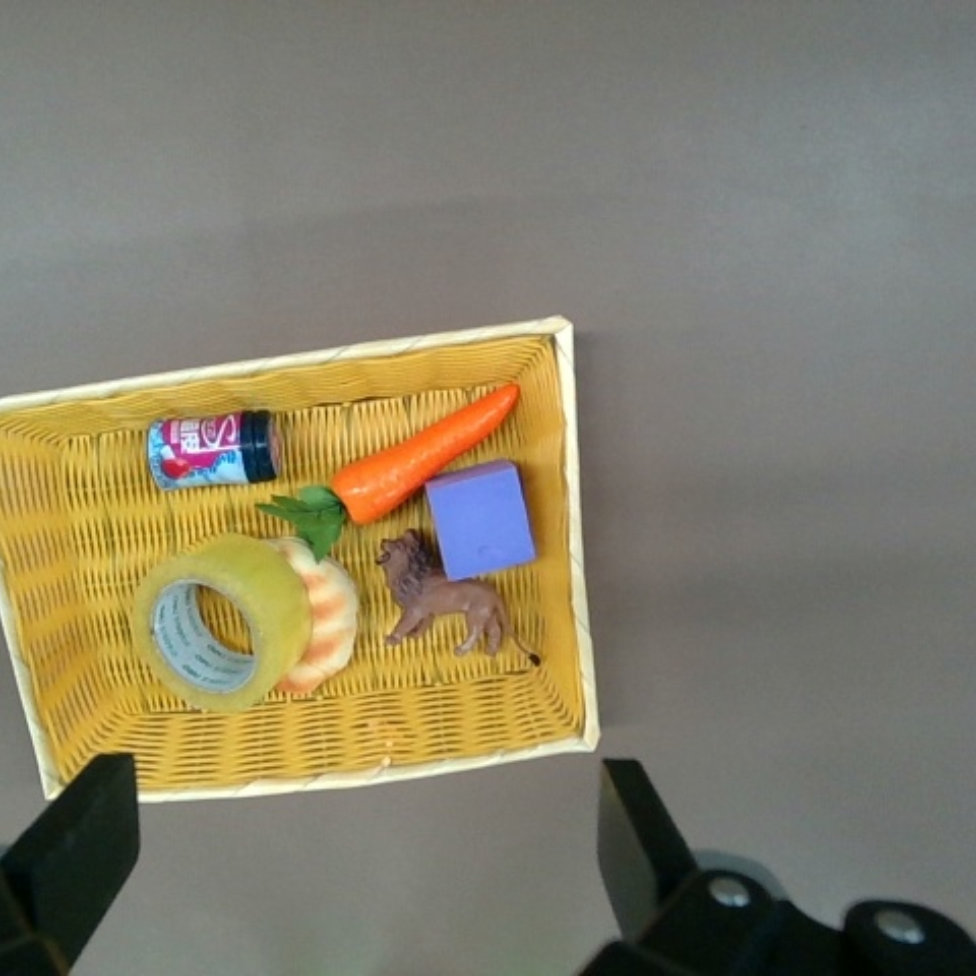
Prompt: In a horizontally flipped print of this photo, which half, left or right, should you tell a friend to check for the tape?
Response: Right.

Prompt: In 'from the camera, the lion figurine is on the ___ of the tape', which option is incorrect, right or left?
Response: Left.

Prompt: Measuring distance in pixels from the image's bottom edge, which of the purple block located at (478, 509) or the tape is farther?
Response: The purple block.

Prompt: If a banner gradually covered the image from the bottom up, which of the tape or the toy carrot would be hidden first?
Response: The tape.

